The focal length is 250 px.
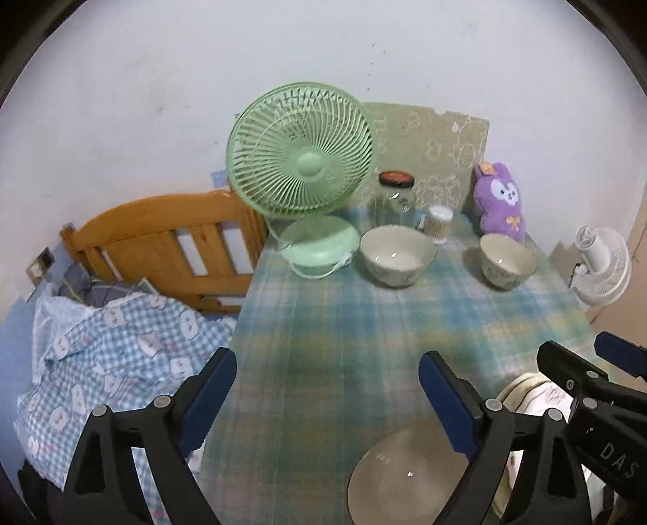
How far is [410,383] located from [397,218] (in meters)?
0.305

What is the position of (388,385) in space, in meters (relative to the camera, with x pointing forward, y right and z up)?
(0.292, 0.080, -0.132)

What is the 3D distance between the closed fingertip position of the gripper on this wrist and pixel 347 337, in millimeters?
228

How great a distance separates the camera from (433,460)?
0.694ft

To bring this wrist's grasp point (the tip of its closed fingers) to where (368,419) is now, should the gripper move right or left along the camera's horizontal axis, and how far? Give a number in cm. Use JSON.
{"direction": "right", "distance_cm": 5.0}

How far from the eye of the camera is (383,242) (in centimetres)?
42.8

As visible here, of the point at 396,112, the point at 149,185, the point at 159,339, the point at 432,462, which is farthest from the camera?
the point at 159,339

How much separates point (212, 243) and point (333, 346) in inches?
19.52

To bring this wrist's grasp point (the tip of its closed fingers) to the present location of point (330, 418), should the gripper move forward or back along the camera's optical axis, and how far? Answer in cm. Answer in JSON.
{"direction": "forward", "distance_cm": 13.5}

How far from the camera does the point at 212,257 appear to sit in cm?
68.7

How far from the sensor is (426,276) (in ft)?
1.422

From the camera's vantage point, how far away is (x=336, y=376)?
0.307 metres

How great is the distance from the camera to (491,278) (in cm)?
38.0

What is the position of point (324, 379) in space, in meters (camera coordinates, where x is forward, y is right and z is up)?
(0.306, -0.003, -0.126)

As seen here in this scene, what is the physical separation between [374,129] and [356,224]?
27.6 cm

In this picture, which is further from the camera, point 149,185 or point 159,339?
point 159,339

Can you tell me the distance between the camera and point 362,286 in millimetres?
427

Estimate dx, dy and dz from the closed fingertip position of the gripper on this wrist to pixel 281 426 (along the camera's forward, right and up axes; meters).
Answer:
(0.130, -0.053, -0.139)

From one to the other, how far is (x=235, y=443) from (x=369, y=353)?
0.216 m

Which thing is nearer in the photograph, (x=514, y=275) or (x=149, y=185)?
(x=514, y=275)

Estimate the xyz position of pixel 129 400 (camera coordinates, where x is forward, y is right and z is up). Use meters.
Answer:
(0.411, -0.479, -0.288)

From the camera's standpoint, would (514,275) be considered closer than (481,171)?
Yes

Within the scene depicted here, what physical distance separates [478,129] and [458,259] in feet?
1.095

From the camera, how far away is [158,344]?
60.6cm

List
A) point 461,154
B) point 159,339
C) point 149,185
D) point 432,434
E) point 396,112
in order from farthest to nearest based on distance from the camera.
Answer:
point 159,339
point 149,185
point 461,154
point 396,112
point 432,434

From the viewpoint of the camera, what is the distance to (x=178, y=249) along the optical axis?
0.676m

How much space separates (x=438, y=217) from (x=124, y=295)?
3.173 ft
